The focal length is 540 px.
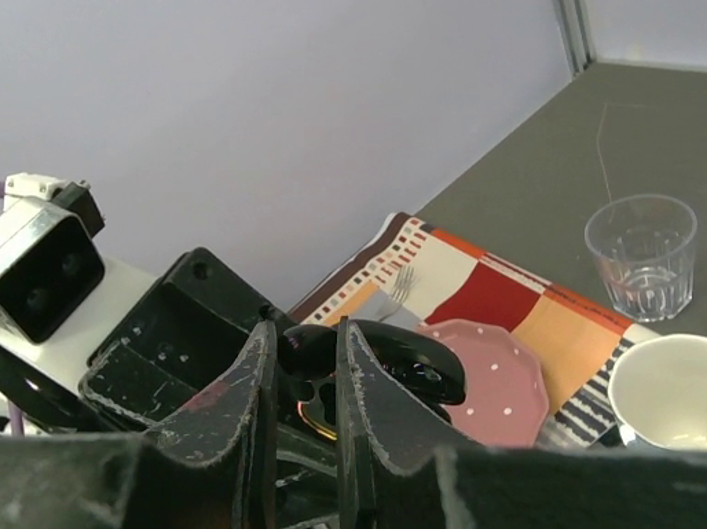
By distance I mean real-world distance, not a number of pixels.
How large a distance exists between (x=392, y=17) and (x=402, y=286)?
13.69 inches

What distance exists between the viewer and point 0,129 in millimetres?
527

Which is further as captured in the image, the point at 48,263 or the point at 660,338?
the point at 660,338

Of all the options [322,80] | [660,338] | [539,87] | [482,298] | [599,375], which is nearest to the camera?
[660,338]

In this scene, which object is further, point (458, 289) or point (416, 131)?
point (416, 131)

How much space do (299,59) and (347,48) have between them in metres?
0.068

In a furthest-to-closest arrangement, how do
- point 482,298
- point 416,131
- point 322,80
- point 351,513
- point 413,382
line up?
point 416,131, point 322,80, point 482,298, point 413,382, point 351,513

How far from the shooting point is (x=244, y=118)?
2.118 feet

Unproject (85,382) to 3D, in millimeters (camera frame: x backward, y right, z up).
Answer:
(-184, -94, -42)

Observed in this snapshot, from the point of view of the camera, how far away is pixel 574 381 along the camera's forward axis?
484 mm

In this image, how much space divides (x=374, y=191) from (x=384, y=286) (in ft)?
0.517

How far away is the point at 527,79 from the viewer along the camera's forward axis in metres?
0.842

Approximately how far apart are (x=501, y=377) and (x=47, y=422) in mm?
390

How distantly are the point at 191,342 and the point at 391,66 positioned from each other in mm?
594

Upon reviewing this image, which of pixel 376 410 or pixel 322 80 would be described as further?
pixel 322 80

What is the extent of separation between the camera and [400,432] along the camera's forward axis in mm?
79

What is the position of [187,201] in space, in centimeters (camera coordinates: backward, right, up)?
(-64.9, -20.3, 7.7)

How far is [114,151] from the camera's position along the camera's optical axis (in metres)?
0.587

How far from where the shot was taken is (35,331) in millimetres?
191

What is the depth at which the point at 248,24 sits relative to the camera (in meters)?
0.609

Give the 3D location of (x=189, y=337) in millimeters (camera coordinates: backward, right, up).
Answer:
(-218, -67, -30)

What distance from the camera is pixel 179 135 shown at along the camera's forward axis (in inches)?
24.21

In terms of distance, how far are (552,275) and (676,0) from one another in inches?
16.77
